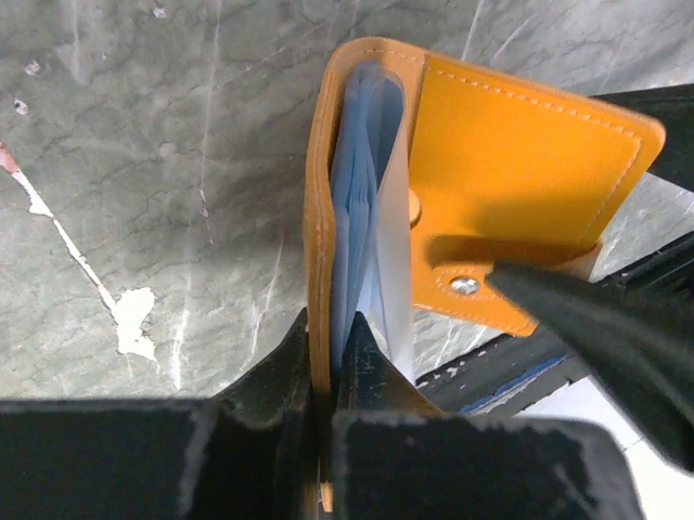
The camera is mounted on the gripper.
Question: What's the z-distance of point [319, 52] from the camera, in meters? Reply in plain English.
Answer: Its depth is about 0.124 m.

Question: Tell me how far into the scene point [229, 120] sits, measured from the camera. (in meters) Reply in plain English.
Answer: 0.125 m or so.

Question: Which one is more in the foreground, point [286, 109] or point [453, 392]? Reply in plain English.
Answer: Point [286, 109], by the look of it.

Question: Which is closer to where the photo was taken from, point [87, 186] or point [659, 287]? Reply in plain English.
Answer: It looks like point [87, 186] is nearer.

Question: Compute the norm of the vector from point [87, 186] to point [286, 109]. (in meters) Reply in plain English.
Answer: I'd say 0.055 m.

